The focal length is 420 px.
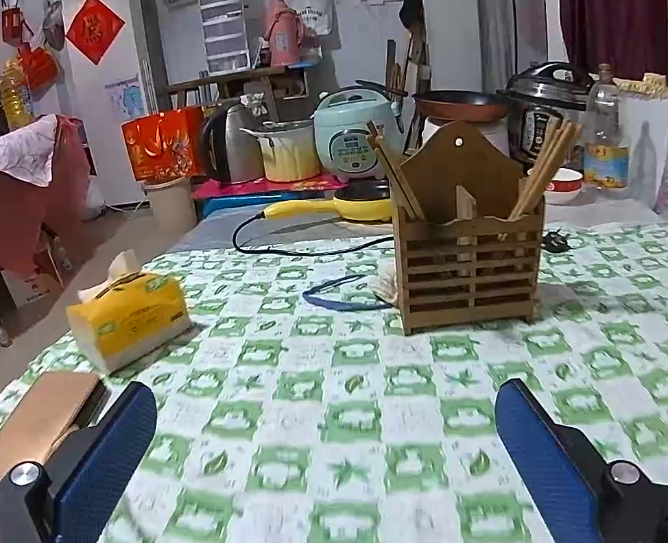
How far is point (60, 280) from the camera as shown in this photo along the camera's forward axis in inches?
67.02

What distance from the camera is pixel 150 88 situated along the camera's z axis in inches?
85.13

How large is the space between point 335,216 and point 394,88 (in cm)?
180.9

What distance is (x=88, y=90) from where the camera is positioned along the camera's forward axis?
6.906 ft

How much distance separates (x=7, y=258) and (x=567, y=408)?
1.786m

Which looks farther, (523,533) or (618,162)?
(618,162)

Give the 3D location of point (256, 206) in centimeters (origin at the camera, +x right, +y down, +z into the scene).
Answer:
(-18.4, -15.6, 99.0)

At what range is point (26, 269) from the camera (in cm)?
142.6

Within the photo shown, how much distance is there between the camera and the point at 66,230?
1802mm

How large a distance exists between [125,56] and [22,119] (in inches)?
34.50

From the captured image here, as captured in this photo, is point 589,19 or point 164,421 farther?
point 589,19

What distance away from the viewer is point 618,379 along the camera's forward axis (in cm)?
30.1

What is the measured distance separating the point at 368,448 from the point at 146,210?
253.2cm

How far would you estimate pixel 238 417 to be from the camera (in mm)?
323

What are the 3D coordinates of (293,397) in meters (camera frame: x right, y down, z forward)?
(-0.034, 0.106, 0.344)

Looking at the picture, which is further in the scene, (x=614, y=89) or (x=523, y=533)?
(x=614, y=89)

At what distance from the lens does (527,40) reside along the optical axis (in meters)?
1.995

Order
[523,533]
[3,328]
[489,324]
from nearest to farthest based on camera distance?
[523,533]
[489,324]
[3,328]

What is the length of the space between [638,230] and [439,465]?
22.95 inches

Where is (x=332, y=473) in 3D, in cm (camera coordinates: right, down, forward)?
(0.0, 13.9, 26.7)

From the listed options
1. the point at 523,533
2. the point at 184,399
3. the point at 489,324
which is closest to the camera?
the point at 523,533

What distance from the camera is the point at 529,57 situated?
2.043 metres

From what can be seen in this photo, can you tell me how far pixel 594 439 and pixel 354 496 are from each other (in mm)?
182
